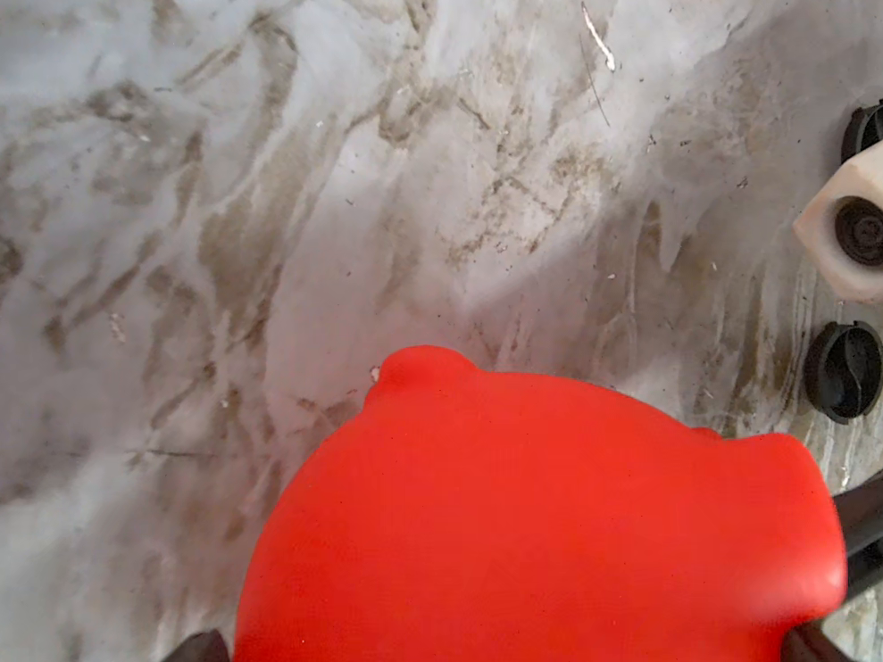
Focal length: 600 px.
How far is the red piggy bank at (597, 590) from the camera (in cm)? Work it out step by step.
True size ≈ 8.7 cm
Endpoints: (243, 590), (844, 590)
Size in pixels = 844 - 243 = 601 px
Distance = focal length * true size / size in pixels = 600 * 8.7 / 601 = 8.7 cm
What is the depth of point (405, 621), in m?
0.080
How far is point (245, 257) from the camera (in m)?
0.143
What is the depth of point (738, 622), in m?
0.083
